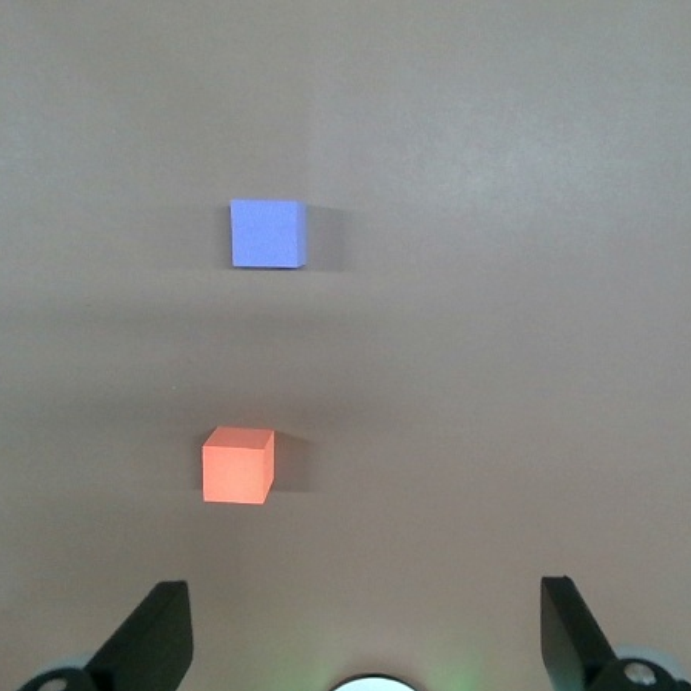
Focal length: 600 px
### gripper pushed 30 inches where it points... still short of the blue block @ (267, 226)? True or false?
False

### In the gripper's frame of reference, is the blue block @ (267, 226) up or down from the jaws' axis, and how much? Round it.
6 inches up

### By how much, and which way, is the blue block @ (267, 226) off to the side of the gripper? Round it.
4 inches to the left

